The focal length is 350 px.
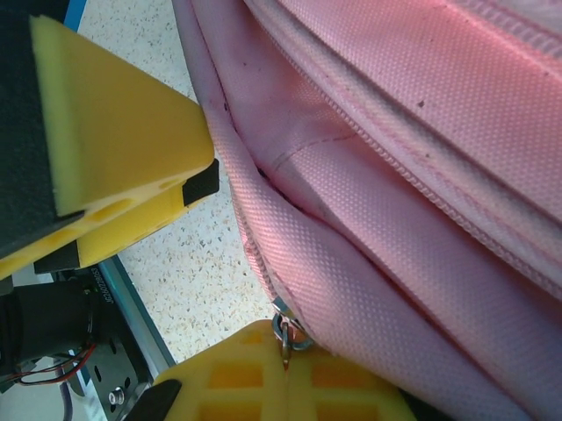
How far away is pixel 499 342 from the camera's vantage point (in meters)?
0.063

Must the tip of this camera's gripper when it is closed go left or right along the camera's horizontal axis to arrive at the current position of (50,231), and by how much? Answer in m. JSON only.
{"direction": "left", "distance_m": 0.041}

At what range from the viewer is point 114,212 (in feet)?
0.256

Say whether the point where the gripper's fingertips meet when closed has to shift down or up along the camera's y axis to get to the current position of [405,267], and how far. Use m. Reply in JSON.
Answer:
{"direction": "up", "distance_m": 0.024}

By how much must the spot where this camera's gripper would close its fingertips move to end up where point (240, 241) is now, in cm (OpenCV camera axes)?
(-2.8, -1.7, 12.3)

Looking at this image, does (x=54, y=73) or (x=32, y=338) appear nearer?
(x=54, y=73)

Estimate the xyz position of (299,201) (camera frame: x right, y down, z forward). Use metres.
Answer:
(0.004, -0.003, 0.080)

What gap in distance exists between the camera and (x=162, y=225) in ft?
0.443

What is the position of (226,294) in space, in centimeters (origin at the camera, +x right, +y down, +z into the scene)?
(-3.6, 5.2, 22.3)

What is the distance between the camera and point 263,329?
8.5cm

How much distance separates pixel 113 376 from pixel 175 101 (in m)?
0.299

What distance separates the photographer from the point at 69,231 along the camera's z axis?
73mm

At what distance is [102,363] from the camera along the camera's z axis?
1.005 ft

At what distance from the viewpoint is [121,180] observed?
0.065 m

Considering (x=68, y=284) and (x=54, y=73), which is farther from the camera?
(x=68, y=284)

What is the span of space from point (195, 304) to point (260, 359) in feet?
0.599

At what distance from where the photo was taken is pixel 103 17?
34.3 centimetres

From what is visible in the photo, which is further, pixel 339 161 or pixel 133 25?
pixel 133 25

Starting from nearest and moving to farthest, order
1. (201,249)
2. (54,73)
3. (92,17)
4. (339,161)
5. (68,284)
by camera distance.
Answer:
1. (54,73)
2. (339,161)
3. (201,249)
4. (68,284)
5. (92,17)

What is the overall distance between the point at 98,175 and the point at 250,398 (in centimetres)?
4.7

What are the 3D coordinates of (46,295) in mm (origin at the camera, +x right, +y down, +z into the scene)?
(-196, 68, 283)

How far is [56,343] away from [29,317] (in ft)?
0.107

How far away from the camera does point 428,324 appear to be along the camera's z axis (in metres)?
0.066

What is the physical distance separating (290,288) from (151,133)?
43 mm

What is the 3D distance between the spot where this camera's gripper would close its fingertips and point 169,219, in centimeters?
6.9

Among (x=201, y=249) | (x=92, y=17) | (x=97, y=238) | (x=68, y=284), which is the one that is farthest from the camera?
(x=92, y=17)

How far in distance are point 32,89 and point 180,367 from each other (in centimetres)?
5.6
